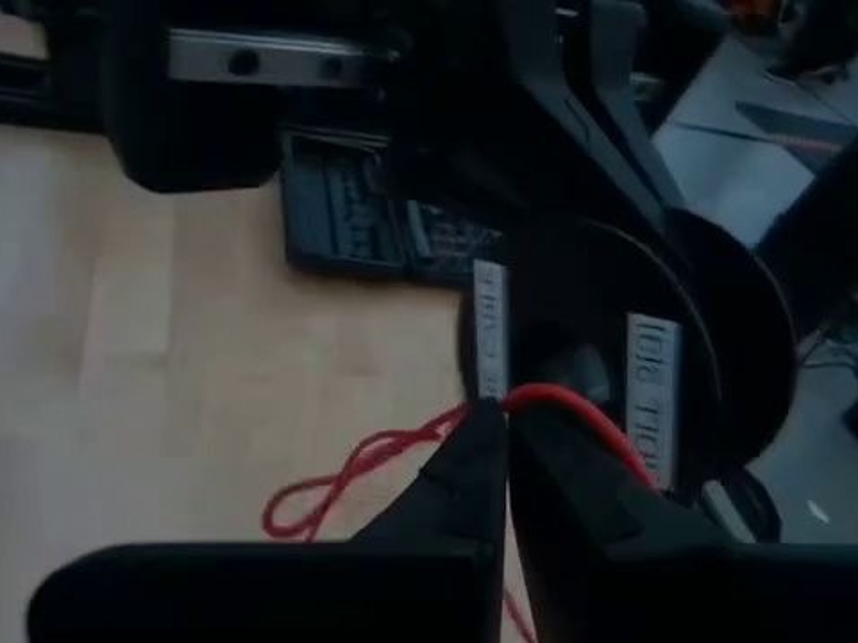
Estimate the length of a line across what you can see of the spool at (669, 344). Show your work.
True span ≈ 7.0 cm
Edge pixels: (505, 234), (783, 420)
Span in the image = √((783 - 505)² + (420 - 234)²) = 334 px
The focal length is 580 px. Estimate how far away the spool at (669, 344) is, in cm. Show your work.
Distance = focal length × true span / span in the image = 580 × 7.0 / 334 = 12.2 cm
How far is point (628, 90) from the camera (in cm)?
15.1
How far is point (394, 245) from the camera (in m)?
0.46
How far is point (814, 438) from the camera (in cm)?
173.5
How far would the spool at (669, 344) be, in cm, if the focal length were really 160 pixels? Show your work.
Distance = focal length × true span / span in the image = 160 × 7.0 / 334 = 3.4 cm
